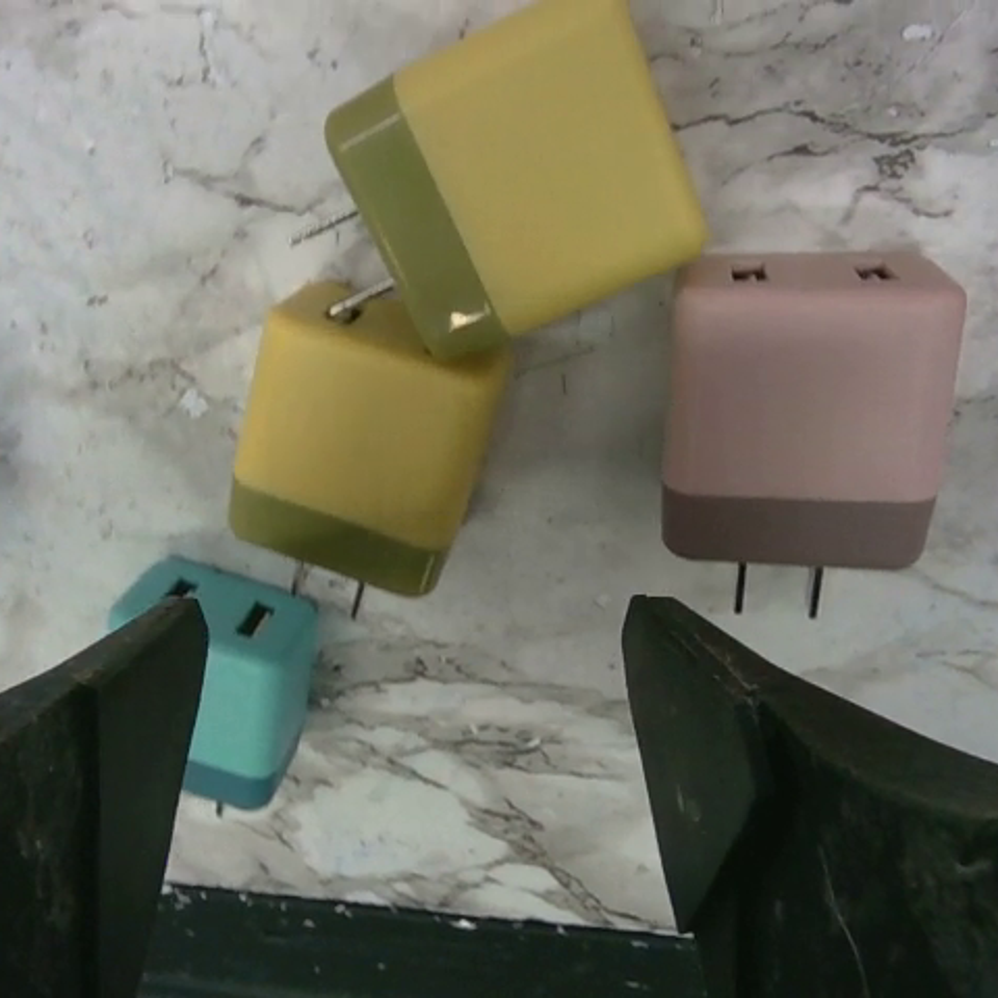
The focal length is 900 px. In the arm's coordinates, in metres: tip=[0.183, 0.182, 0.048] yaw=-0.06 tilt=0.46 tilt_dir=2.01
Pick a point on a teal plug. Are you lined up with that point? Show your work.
Teal plug: pixel (258, 618)
Spot straight below the gripper: (434, 579)
Offset right in the picture ≈ -0.044 m
Offset up in the picture ≈ -0.026 m
Picture right, in the arm's axes = (cos(yaw), sin(yaw)) = (cos(-0.06), sin(-0.06)) = (0.998, -0.060)
Picture up, in the arm's axes = (-sin(yaw), cos(yaw)) = (0.060, 0.998)
Move = offset right · picture right + offset up · picture up = -0.044 · (0.998, -0.060) + (-0.026) · (0.060, 0.998) = (-0.045, -0.023) m
Target = tip + move = (0.183, 0.182) + (-0.045, -0.023) = (0.138, 0.159) m
Distance to move = √((-0.045)² + (-0.023)²) = 0.051 m
Lined up (within 0.02 m)? 0.051 ≥ 0.02, so no
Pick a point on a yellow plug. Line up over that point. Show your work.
Yellow plug: pixel (369, 416)
Spot straight below the gripper: (434, 579)
Offset right in the picture ≈ -0.011 m
Offset up in the picture ≈ 0.030 m
Picture right, in the arm's axes = (cos(yaw), sin(yaw)) = (cos(-0.06), sin(-0.06)) = (0.998, -0.060)
Picture up, in the arm's axes = (-sin(yaw), cos(yaw)) = (0.060, 0.998)
Move = offset right · picture right + offset up · picture up = -0.011 · (0.998, -0.060) + 0.030 · (0.060, 0.998) = (-0.009, 0.031) m
Target = tip + move = (0.183, 0.182) + (-0.009, 0.031) = (0.174, 0.213) m
Distance to move = √((-0.009)² + 0.031²) = 0.032 m
Lined up to begin with (within 0.02 m)? 0.032 ≥ 0.02, so no
